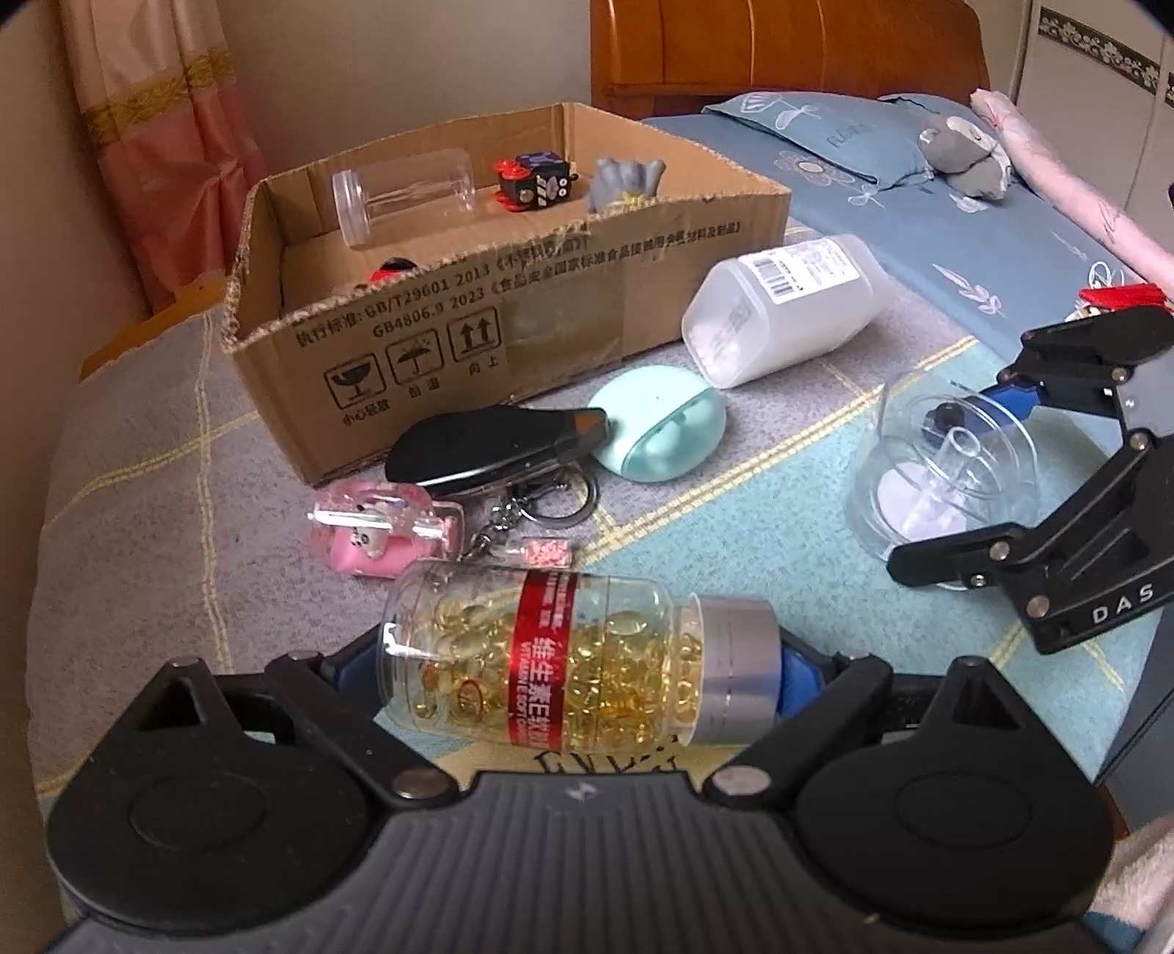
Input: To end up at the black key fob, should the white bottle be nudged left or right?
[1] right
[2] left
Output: [2]
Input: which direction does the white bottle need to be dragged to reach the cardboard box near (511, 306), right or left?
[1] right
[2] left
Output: [2]
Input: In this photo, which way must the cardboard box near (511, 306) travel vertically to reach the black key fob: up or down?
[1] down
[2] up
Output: [1]
